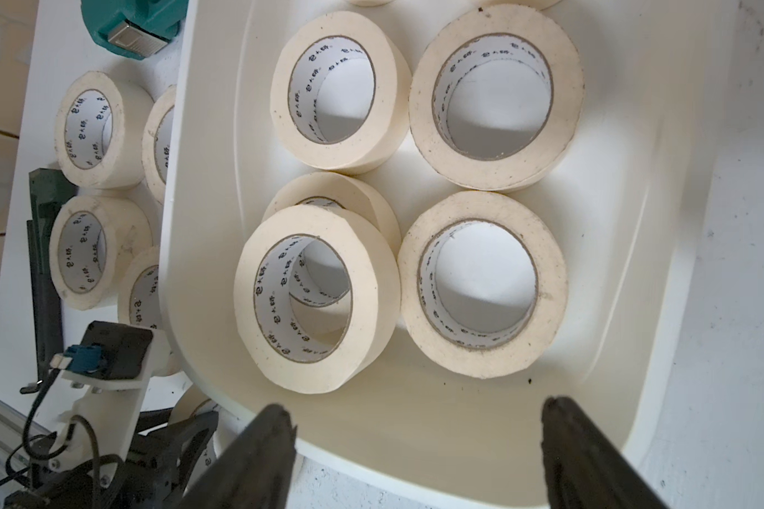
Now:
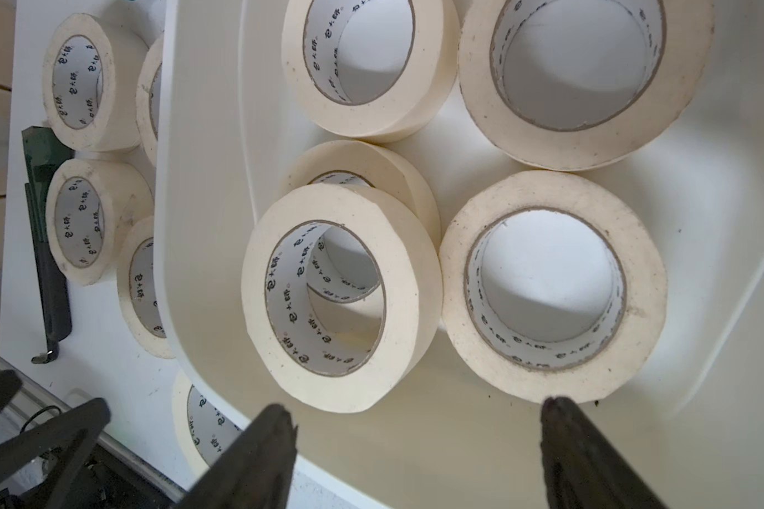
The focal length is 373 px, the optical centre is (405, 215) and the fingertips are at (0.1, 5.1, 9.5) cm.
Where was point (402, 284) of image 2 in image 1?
[365, 281]
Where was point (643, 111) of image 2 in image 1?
[541, 144]
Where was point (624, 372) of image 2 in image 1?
[540, 345]
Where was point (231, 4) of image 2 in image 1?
[229, 66]
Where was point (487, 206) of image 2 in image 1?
[433, 220]
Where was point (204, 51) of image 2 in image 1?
[207, 103]
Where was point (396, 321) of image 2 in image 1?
[360, 311]
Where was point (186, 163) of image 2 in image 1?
[188, 192]
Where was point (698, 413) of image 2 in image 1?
[600, 377]
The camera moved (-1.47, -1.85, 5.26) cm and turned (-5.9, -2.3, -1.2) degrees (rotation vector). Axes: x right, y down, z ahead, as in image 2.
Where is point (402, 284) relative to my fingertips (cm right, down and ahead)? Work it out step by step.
Match in image 1: (365, 281)
Lens distortion: small
With the camera's turn undone = (365, 281) rotated by (5.9, 2.3, 1.2) degrees = (380, 241)
Disparity in y = 241 − 284 = -43 px
Pixels from centre = 241 − 215 = 26 px
Depth = (focal length × move down − pixels from centre × move ahead) / disparity = (373 × (-1.85) − 26 × 5.26) / (-43) = (-690.05 − 136.76) / (-43) = -826.81 / (-43) = 19.2 cm
Right of the camera ≈ -0.2 cm
Down from the camera ≈ 3.3 cm
Offset = (right, down, depth) − fingertips = (-0.2, 3.3, 19.2) − (0.1, 5.1, 9.5) = (-0.3, -1.8, 9.7) cm
Between the fingers? no
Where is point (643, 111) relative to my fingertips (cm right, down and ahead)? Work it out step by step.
Match in image 1: (541, 144)
Lens distortion: small
With the camera's turn undone = (541, 144) rotated by (5.9, 2.3, 1.2) degrees = (564, 105)
Disparity in x = 564 − 643 = -79 px
Pixels from centre = 564 − 405 = 159 px
Depth = (focal length × move right − pixels from centre × move ahead) / disparity = (373 × (-1.47) − 159 × 5.26) / (-79) = (-548.31 − 836.34) / (-79) = -1384.65 / (-79) = 17.5 cm
Right of the camera ≈ 11.1 cm
Down from the camera ≈ -4.5 cm
Offset = (right, down, depth) − fingertips = (11.1, -4.5, 17.5) − (0.1, 5.1, 9.5) = (11.0, -9.6, 8.0) cm
Between the fingers? no
